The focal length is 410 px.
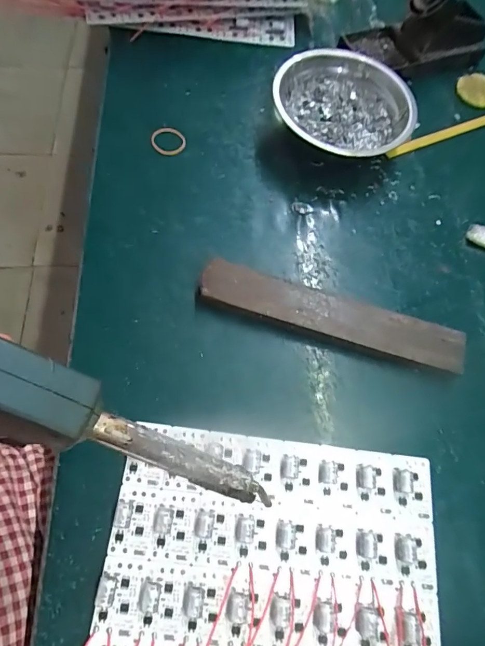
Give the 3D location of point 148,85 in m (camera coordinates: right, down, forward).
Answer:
(-0.092, -0.233, 0.400)

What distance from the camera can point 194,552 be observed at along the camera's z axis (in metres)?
0.25

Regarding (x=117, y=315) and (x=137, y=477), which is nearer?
(x=137, y=477)

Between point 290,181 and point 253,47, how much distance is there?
0.18 m

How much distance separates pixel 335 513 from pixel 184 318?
170mm

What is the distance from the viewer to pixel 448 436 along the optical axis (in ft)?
0.96

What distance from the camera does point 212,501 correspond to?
0.26m

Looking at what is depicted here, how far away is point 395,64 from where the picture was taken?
1.393 feet

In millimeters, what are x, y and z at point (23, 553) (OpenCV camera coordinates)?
(-157, 165, 292)

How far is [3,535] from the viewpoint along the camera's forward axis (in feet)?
0.95

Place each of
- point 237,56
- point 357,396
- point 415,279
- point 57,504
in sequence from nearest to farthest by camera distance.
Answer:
point 57,504 < point 357,396 < point 415,279 < point 237,56

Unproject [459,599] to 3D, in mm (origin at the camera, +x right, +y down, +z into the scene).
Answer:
(136, 173, 256)

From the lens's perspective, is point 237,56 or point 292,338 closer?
point 292,338

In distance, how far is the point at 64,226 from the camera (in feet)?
3.97

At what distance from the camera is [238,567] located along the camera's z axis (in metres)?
0.25

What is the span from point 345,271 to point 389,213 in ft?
0.26

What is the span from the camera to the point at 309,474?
0.27m

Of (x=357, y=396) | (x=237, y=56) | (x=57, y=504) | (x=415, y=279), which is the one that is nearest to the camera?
(x=57, y=504)

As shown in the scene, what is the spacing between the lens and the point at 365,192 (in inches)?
14.49

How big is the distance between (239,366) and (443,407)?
152 mm

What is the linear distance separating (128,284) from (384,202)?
0.24 m

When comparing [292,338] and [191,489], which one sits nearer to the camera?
[191,489]

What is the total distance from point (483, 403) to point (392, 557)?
0.428 ft
